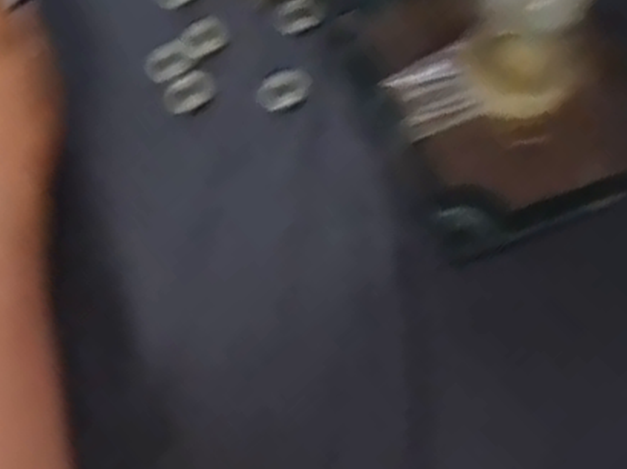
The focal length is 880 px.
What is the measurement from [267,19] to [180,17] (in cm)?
4.6

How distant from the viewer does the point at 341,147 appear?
0.415 meters

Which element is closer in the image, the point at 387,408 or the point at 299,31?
the point at 387,408

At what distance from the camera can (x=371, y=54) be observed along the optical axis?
0.428 metres

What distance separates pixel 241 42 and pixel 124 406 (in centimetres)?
19.6

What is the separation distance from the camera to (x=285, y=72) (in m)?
0.438

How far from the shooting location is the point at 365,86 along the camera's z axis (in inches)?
16.69

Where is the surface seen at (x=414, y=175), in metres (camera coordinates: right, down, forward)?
(0.046, -0.027, 0.407)

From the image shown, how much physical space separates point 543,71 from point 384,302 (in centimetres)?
12.4

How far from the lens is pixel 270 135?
0.423m

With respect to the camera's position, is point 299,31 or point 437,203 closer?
point 437,203

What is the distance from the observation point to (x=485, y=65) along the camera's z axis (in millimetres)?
394

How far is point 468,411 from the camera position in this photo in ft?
1.237

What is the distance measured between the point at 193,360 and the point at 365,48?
0.573ft

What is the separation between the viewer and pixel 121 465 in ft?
1.161

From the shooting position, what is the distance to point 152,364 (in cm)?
37.0

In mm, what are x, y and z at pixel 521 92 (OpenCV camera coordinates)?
(90, -62, 389)

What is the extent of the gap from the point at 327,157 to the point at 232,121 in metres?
0.052

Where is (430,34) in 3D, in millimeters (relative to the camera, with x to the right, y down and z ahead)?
(54, -94, 416)

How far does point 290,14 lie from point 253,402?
205 mm

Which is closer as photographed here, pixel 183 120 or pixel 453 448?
pixel 453 448
